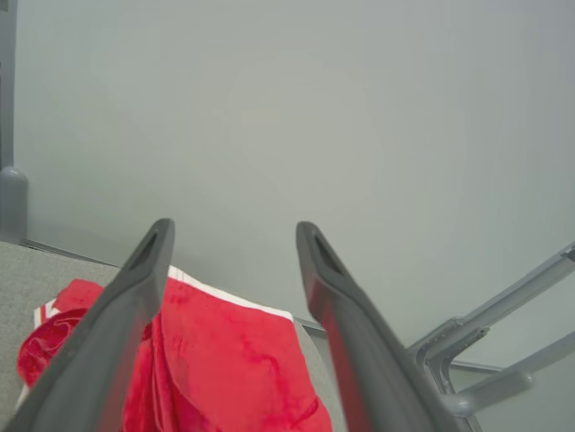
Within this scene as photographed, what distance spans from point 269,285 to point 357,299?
632 mm

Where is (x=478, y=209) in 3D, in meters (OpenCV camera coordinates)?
(0.356, -0.014, 0.646)

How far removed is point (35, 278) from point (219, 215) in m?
0.33

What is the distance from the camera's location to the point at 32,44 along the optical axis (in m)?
0.33

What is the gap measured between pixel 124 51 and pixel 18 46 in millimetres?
128

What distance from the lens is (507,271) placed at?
2.621 ft

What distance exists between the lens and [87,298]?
231 mm

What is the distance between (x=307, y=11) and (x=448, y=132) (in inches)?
11.51

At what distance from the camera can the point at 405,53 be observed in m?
0.43

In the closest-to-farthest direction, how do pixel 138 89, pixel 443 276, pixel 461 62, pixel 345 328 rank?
pixel 345 328, pixel 138 89, pixel 461 62, pixel 443 276

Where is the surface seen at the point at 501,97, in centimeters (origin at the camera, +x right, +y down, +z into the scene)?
(31.2, -17.5, 50.1)

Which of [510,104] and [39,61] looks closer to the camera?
[39,61]

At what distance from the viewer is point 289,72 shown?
0.42 meters

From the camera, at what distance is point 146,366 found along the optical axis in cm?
19.9

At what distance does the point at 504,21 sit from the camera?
1.406 feet

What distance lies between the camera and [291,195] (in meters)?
0.55

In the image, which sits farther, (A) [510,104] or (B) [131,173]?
(A) [510,104]

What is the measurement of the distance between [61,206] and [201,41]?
13.90 inches

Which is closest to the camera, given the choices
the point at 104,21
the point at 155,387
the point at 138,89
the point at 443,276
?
the point at 155,387

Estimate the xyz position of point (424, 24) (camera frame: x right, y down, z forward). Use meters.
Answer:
(0.170, -0.240, 0.413)

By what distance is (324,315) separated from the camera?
0.272ft

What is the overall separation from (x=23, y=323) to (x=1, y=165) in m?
0.35

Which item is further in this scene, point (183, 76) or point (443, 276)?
point (443, 276)
